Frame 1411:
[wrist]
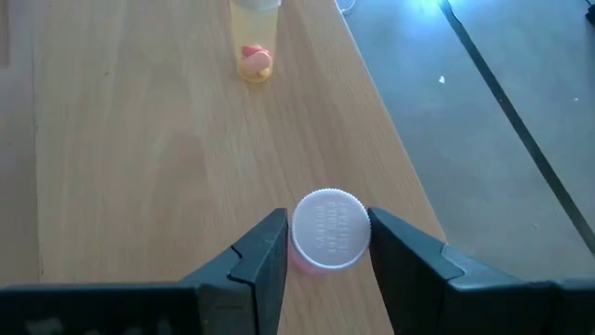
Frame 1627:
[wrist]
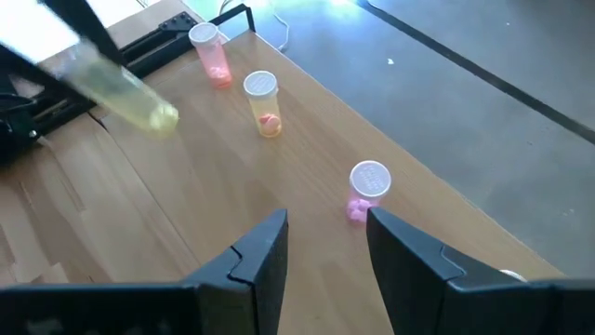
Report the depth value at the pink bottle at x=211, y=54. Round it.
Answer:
11 inches.
